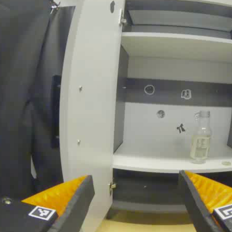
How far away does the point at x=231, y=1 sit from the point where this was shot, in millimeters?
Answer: about 331 mm
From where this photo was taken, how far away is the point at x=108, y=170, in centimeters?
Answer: about 47.0 cm
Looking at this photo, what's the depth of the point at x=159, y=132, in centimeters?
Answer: about 73.3 cm
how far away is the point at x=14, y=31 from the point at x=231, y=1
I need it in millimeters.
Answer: about 1132 mm
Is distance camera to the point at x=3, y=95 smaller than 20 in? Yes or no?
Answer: no
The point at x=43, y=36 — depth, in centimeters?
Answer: about 100.6 cm
